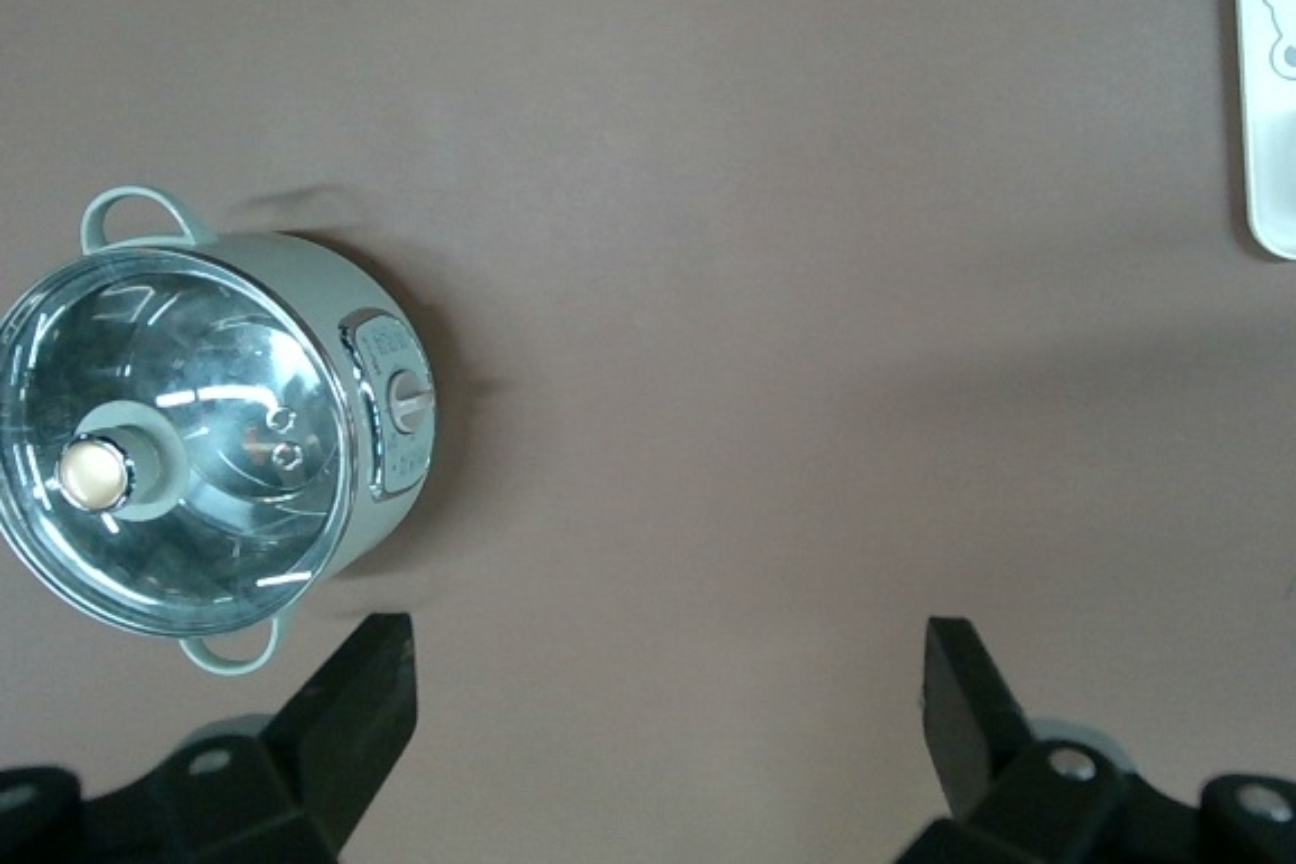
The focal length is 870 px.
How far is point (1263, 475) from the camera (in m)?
0.600
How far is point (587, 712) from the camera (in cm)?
66.7
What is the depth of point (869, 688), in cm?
64.6
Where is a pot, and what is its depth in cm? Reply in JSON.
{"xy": [216, 399], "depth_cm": 58.0}
